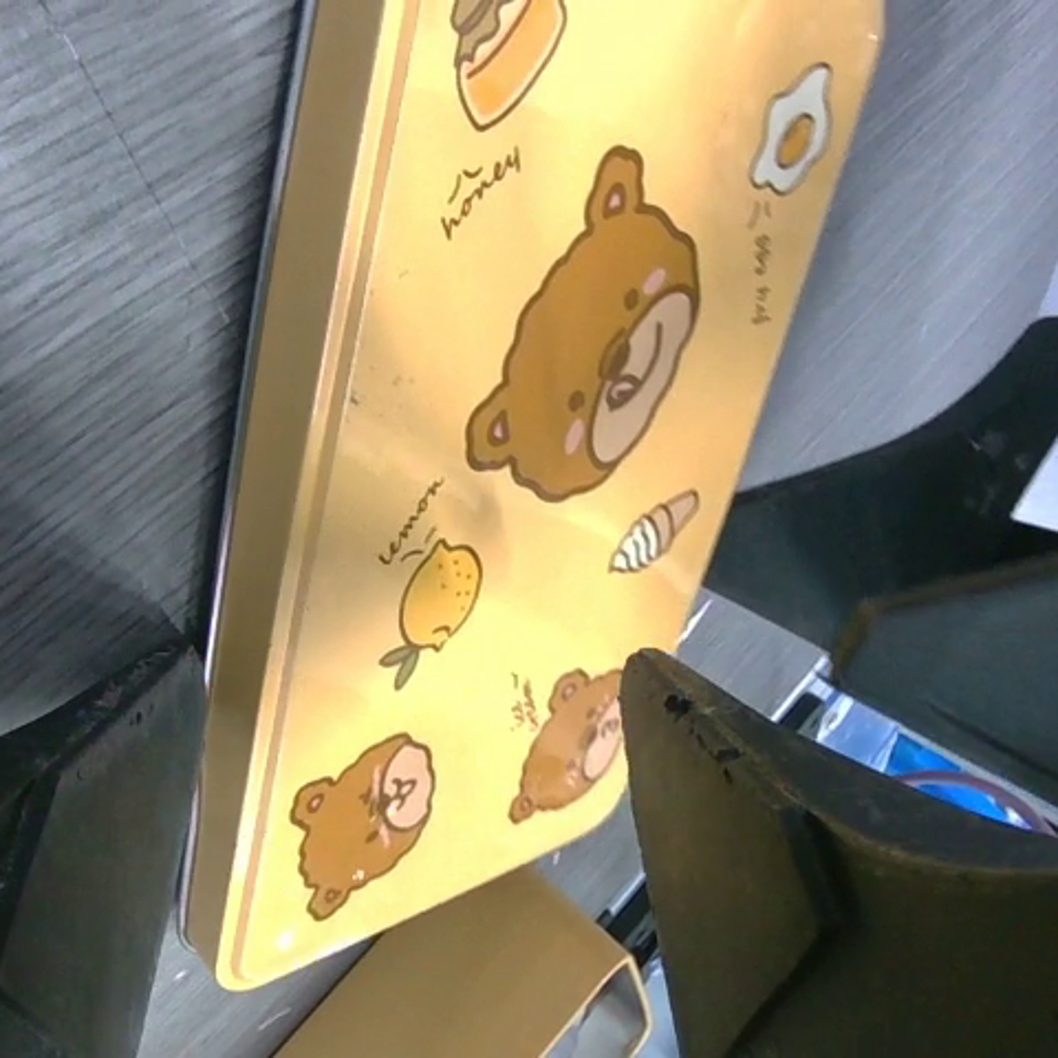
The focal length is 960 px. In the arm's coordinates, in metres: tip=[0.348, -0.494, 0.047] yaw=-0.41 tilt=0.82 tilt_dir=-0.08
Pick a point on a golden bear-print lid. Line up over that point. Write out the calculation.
Golden bear-print lid: at (563, 175)
Going straight down, the gripper lands at: (381, 631)
Error right in the image ≈ 0.035 m
Error up in the image ≈ 0.065 m
Image right, in the arm's axes = (cos(yaw), sin(yaw)) = (cos(-0.41), sin(-0.41)) = (0.917, -0.399)
Image up, in the arm's axes = (-sin(yaw), cos(yaw)) = (0.399, 0.917)
Move = error right × image right + error up × image up = 0.035 × (0.917, -0.399) + 0.065 × (0.399, 0.917) = (0.058, 0.046) m
Goal = tip + move = (0.348, -0.494) + (0.058, 0.046) = (0.406, -0.448) m
Distance to move = √(0.058² + 0.046²) = 0.074 m
Lined up already (within 0.02 m)? 0.074 ≥ 0.02, so no
